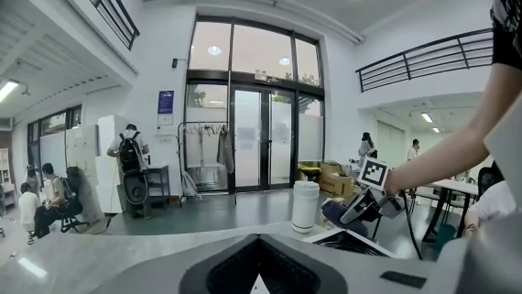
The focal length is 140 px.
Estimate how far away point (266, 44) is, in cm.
275.2
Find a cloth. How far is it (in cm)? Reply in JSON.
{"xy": [225, 159], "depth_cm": 234.3}
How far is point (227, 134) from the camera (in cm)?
235.4
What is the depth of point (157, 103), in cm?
210.0
